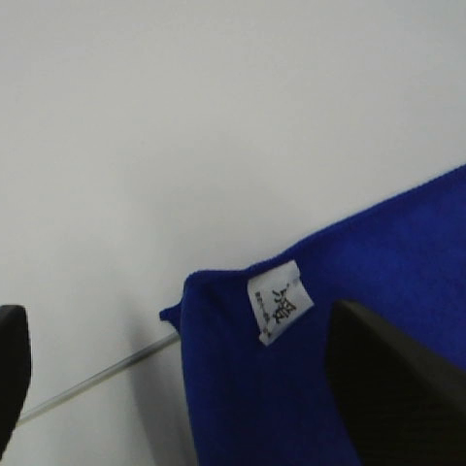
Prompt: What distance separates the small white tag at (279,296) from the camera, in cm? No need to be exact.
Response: 21 cm

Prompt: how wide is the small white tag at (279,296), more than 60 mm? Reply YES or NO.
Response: NO

